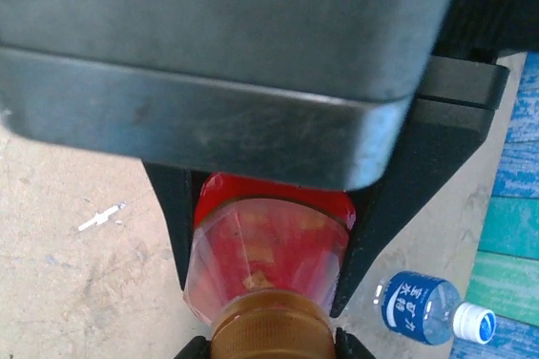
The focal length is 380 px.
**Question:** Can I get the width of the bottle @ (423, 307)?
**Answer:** 6.0 cm

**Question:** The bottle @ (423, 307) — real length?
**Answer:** 11.1 cm

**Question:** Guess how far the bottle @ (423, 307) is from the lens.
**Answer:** 33.2 cm

